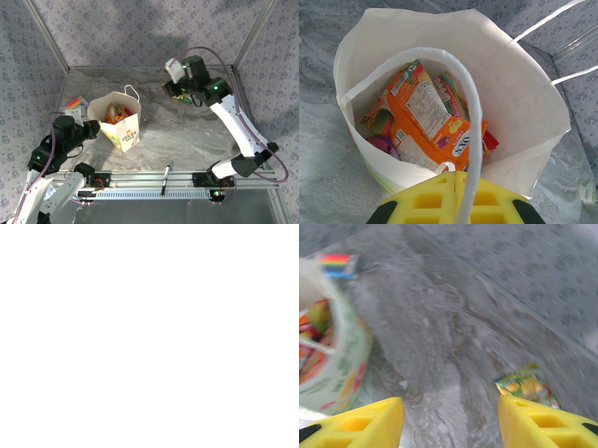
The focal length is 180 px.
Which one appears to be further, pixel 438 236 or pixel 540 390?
pixel 438 236

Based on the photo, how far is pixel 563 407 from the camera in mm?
446

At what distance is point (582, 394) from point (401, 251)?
69.5 centimetres

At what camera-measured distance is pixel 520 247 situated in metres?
0.493

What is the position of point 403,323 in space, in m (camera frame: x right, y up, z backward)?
(-0.125, 0.033, -0.503)

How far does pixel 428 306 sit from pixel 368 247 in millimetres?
318

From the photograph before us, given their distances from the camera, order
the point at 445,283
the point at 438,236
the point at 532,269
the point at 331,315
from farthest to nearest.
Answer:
the point at 438,236
the point at 445,283
the point at 532,269
the point at 331,315

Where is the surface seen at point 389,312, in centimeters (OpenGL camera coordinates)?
(-16.9, 6.9, -51.4)

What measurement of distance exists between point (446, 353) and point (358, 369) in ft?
0.722

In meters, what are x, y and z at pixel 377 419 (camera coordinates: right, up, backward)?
(-0.027, -0.032, -0.069)

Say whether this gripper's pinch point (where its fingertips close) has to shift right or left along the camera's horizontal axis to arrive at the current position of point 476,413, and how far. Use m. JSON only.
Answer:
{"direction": "right", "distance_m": 0.062}

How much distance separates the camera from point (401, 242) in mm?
645

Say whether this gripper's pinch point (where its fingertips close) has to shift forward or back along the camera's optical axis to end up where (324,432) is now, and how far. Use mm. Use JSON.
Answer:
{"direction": "back", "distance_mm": 32}

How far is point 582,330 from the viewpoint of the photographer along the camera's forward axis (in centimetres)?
52.0

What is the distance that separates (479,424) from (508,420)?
36.9 cm

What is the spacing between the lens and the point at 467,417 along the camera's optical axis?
0.414m

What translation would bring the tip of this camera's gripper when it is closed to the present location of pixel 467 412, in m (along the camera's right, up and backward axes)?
(0.041, -0.141, -0.325)

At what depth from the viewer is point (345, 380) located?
27.5 cm

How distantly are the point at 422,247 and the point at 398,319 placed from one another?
0.306 meters

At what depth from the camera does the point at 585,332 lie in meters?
0.519

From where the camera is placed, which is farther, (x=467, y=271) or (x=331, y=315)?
(x=467, y=271)

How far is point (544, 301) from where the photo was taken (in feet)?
1.793

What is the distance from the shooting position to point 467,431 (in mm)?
401

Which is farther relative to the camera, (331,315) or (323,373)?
(331,315)

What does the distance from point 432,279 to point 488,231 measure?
0.216 meters

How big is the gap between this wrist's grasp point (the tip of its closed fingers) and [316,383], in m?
0.185

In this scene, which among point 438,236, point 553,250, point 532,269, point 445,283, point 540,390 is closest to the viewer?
point 540,390
